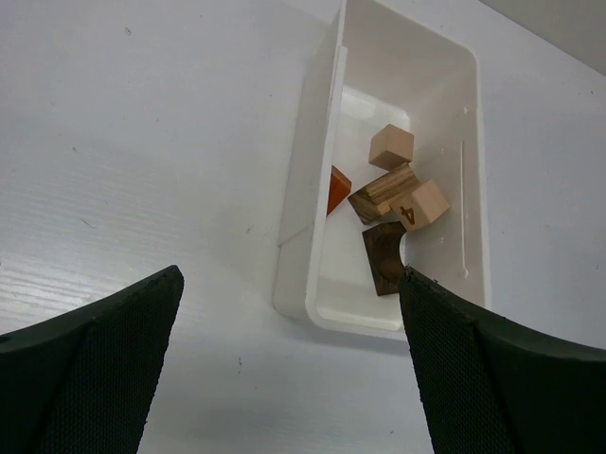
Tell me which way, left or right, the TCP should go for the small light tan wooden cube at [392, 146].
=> right
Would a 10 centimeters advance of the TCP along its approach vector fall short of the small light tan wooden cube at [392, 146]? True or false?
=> true
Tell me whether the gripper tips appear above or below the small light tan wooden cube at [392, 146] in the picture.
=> below
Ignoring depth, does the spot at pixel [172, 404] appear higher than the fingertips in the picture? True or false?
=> false
